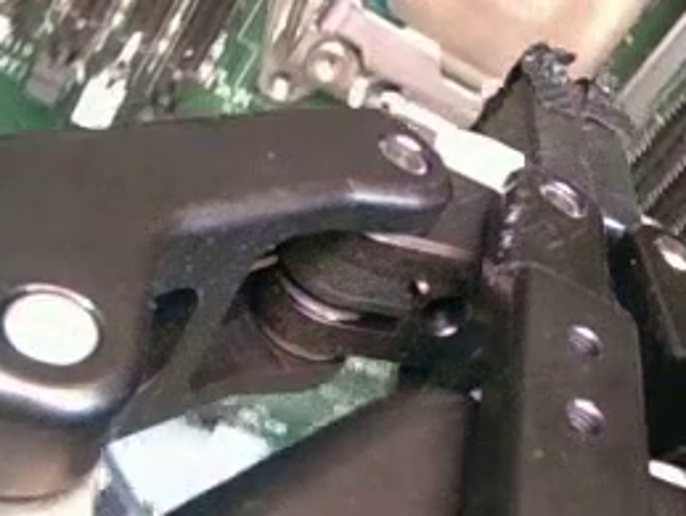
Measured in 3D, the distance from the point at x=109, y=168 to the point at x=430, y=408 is 3.3 centimeters.
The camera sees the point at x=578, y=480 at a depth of 7.4 centimeters.
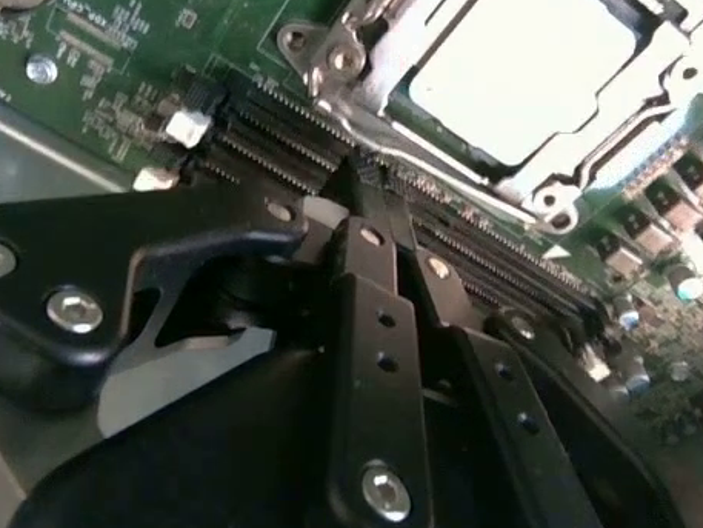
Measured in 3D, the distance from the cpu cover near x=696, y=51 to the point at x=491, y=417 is 11.4 centimeters.
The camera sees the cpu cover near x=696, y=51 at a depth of 14.6 centimeters.
